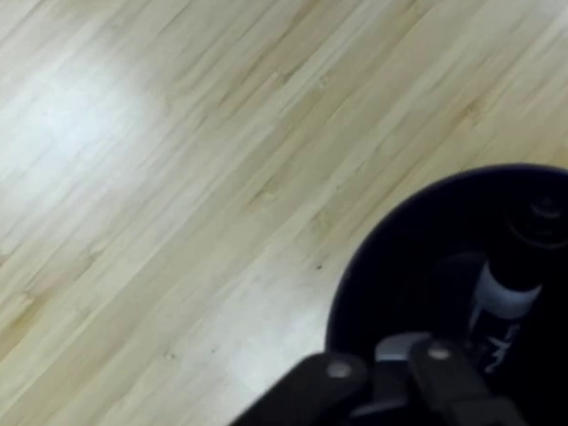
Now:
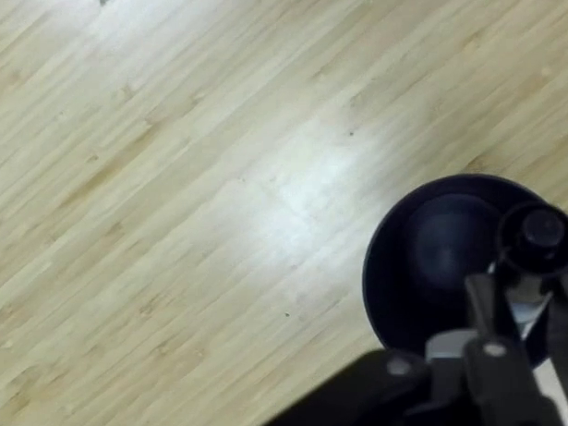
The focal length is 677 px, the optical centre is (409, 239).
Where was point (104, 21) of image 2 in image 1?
out of view
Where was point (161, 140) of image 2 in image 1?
[47, 319]
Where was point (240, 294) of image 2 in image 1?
out of view
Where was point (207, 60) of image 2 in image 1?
[104, 198]
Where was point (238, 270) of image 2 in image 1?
out of view
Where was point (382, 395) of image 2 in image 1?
on the gripper
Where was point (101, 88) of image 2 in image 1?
out of view
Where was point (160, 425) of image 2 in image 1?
out of view
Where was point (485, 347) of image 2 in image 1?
on the gripper
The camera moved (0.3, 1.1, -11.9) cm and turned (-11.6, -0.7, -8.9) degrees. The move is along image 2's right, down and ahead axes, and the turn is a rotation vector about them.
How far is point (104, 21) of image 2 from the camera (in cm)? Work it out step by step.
Same point in image 1: out of view, so can't triangulate
Depth ~ 38.1 cm
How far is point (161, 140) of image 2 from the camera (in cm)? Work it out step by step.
Same point in image 1: (47, 319)
Lens distortion: small
With the camera's turn undone = (47, 319) rotated by (11.6, 0.7, 8.9) degrees = (58, 126)
Shift in x = 58 - 161 = -103 px
Pixels from centre = 58 - 409 = -351 px
Depth = (focal length * move right - pixels from centre * move ahead) / shift = (677 * 0.3 - (-351) * (-11.9)) / (-103) = (203.1 - 4176.9) / (-103) = -3973.8 / (-103) = 38.6 cm
